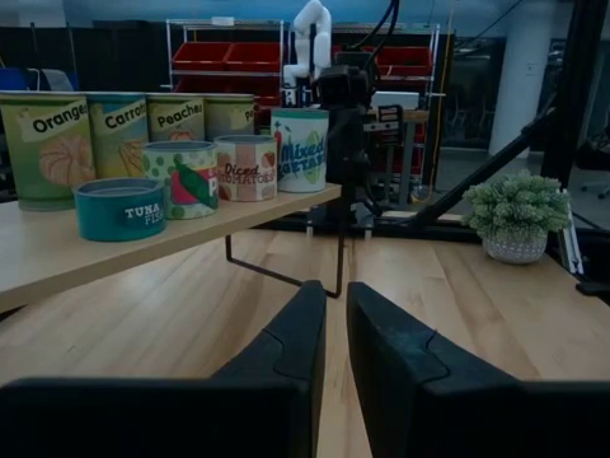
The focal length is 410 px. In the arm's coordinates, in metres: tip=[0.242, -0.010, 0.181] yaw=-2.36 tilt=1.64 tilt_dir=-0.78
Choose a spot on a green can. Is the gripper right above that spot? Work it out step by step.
Green can: at (46, 126)
Where the gripper would land: below the image
Offset right in the image ≈ -0.229 m
Offset up in the image ≈ 0.248 m
Image right, in the arm's axes = (cos(yaw), sin(yaw)) = (cos(-2.36), sin(-2.36)) = (-0.710, -0.704)
Image up, in the arm's axes = (-sin(yaw), cos(yaw)) = (0.704, -0.710)
Move = offset right × image right + offset up × image up = -0.229 × (-0.710, -0.704) + 0.248 × (0.704, -0.710) = (0.337, -0.015) m
New position = tip + move = (0.242, -0.010) + (0.337, -0.015) = (0.579, -0.025) m
Length of the move = √(0.337² + (-0.015)²) = 0.337 m
Lined up (within 0.02 m)? 0.337 ≥ 0.02, so no
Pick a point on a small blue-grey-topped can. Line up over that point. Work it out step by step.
Small blue-grey-topped can: at (120, 202)
Where the gripper would land: below the image
Offset right in the image ≈ -0.141 m
Offset up in the image ≈ 0.182 m
Image right, in the arm's axes = (cos(yaw), sin(yaw)) = (cos(-2.36), sin(-2.36)) = (-0.710, -0.704)
Image up, in the arm's axes = (-sin(yaw), cos(yaw)) = (0.704, -0.710)
Move = offset right × image right + offset up × image up = -0.141 × (-0.710, -0.704) + 0.182 × (0.704, -0.710) = (0.228, -0.030) m
New position = tip + move = (0.242, -0.010) + (0.228, -0.030) = (0.470, -0.040) m
Length of the move = √(0.228² + (-0.030)²) = 0.230 m
Lined up to begin with (within 0.02 m)? 0.230 ≥ 0.02, so no
